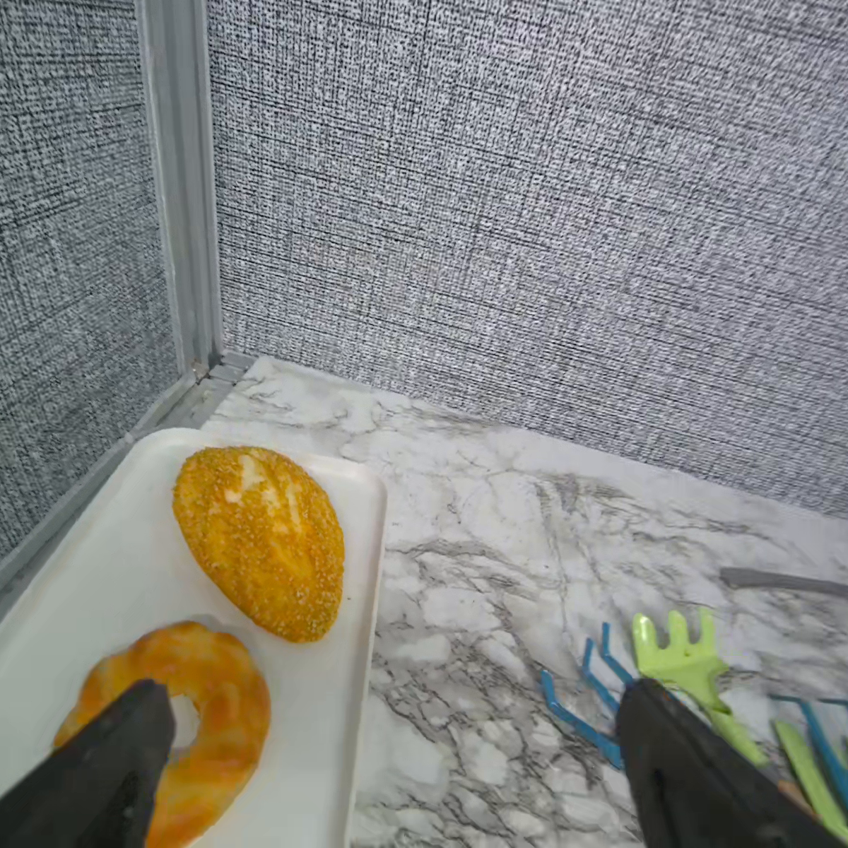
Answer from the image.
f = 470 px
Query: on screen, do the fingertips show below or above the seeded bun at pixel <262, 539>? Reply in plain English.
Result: The fingertips appear below the seeded bun at pixel <262, 539> in the shot.
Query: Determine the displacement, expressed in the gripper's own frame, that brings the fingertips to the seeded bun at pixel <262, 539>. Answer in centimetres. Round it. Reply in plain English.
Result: The fingertips will meet the seeded bun at pixel <262, 539> after a gripper-frame move of 8 cm left, 10 cm down and 18 cm forward.
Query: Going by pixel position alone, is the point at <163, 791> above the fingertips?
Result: No.
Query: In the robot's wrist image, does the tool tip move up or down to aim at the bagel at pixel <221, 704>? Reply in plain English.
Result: In the gripper's camera frame, the direction toward the bagel at pixel <221, 704> is down.
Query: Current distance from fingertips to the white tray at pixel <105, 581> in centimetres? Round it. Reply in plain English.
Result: From the fingertips, the distance to the white tray at pixel <105, 581> comes to 29 cm.
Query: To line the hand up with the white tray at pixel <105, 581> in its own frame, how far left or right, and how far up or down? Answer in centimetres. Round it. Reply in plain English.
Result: The in-plane displacement from the gripper axis to the white tray at pixel <105, 581> amounts to 19 cm left and 14 cm down.
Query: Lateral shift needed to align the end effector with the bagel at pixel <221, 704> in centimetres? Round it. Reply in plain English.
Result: The arm's lateral step to align the jaws with the bagel at pixel <221, 704> is 9 cm left.
